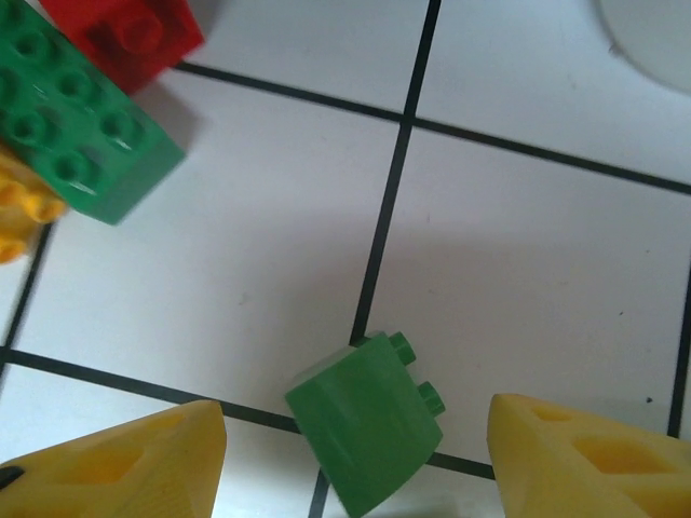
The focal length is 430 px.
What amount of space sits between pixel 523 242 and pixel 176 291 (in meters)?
0.108

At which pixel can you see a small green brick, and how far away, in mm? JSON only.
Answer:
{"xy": [367, 432], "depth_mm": 98}

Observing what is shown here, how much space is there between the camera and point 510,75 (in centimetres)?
14.0

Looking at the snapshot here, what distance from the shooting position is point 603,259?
133 millimetres

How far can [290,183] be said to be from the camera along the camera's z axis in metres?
0.133

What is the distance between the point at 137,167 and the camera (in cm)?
11.7

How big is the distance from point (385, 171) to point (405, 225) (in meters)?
0.018

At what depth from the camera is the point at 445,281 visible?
0.429ft

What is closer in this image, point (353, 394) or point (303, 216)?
point (353, 394)

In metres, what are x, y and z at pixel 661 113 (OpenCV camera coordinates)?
(0.105, -0.050, 0.140)

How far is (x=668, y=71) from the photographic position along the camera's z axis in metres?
0.134

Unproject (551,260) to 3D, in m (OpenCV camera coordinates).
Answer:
(0.064, -0.001, 0.133)

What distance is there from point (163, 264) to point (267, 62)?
2.87 inches

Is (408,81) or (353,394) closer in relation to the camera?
(353,394)

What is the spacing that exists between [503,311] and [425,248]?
30 mm

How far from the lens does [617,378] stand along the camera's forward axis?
12.9cm

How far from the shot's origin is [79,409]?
0.404 ft
